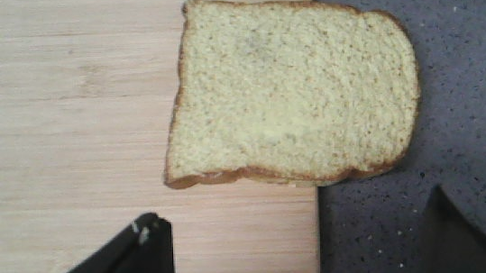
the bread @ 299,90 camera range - 26 centimeters
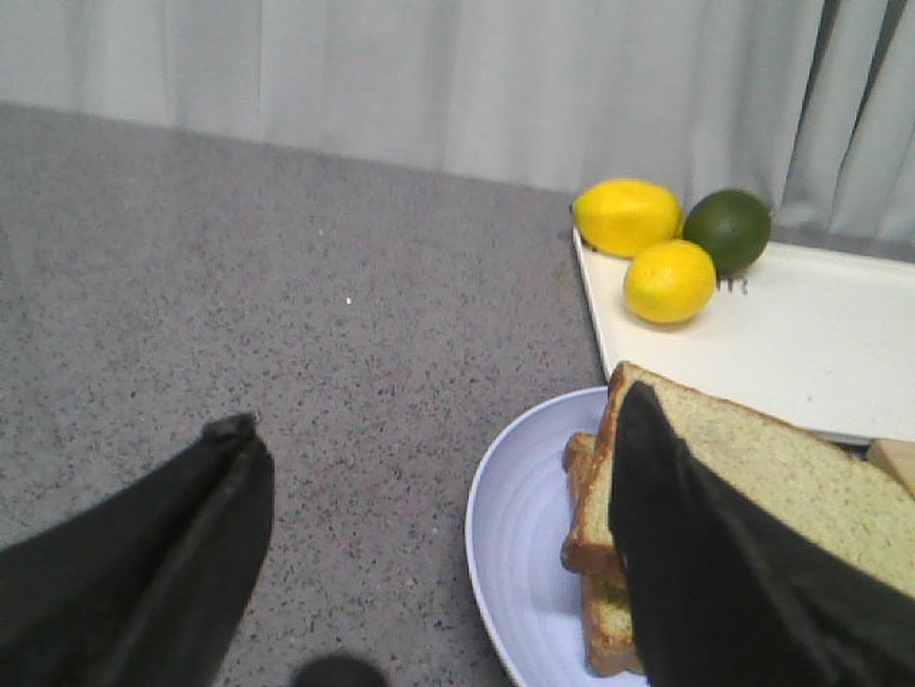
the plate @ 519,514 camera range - 33 centimeters
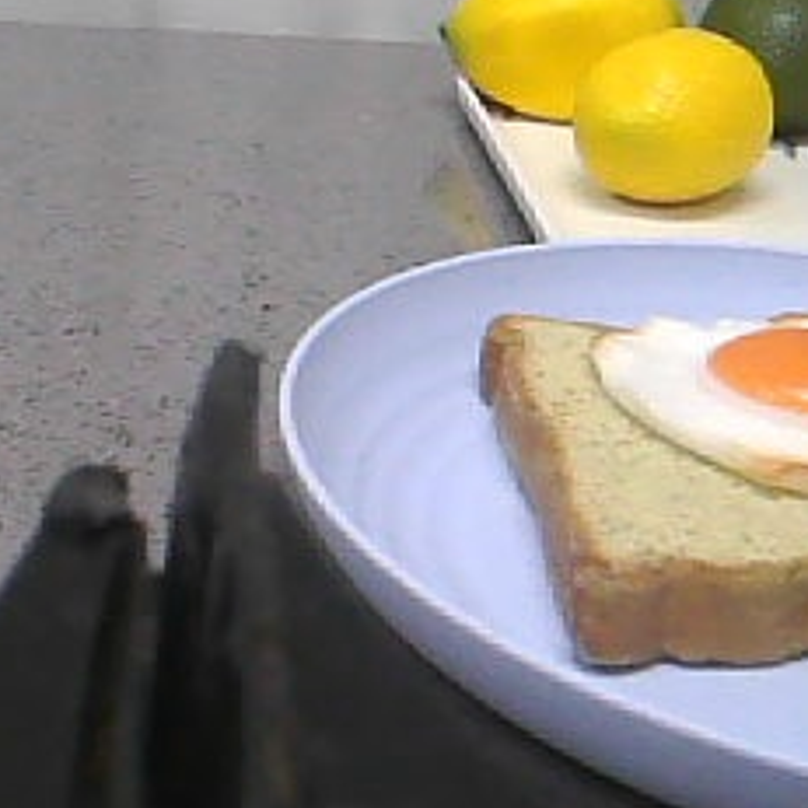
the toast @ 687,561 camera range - 30 centimeters
